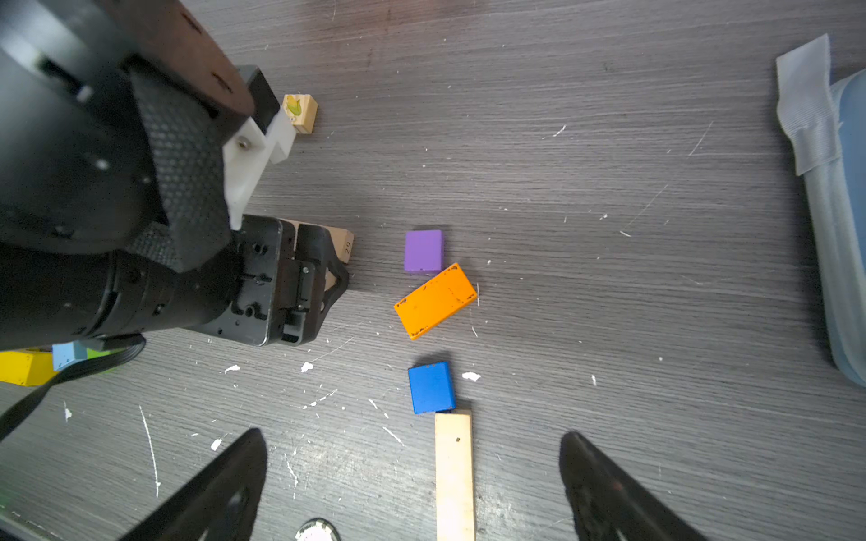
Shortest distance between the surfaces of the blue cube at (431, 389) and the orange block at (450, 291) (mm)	19
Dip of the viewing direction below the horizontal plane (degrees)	75
